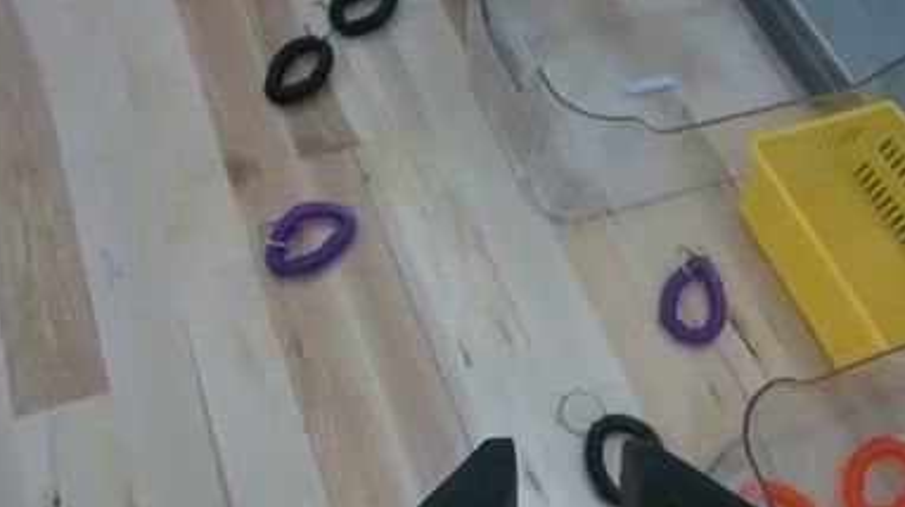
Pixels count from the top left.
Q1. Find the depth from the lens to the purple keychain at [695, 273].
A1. approx. 467 mm

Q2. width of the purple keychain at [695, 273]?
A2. approx. 39 mm

